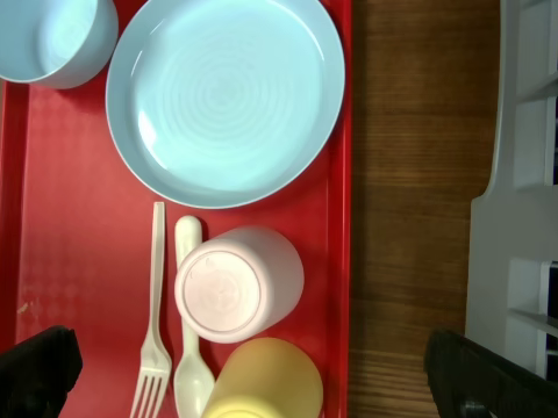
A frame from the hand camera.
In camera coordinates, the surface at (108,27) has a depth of 29 cm.
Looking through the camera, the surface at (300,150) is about 28 cm away.
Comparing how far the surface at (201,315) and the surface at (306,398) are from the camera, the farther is the surface at (306,398).
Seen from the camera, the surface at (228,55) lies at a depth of 30 cm.
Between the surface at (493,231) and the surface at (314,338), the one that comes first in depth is the surface at (493,231).
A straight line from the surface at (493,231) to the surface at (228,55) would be 22 cm long.
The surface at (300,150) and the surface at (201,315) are 14 cm apart.
